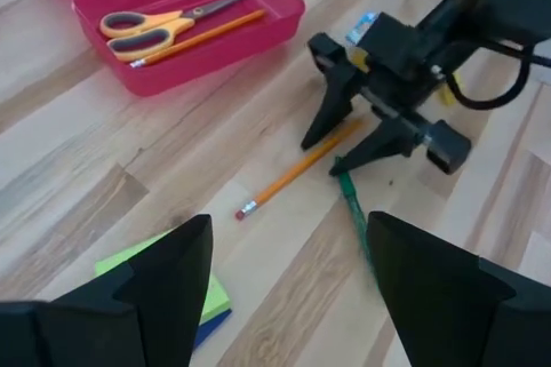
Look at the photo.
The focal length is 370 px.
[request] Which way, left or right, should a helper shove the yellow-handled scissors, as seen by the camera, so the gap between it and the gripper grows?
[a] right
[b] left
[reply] [b]
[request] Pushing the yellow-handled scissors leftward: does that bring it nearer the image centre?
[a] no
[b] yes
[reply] [a]
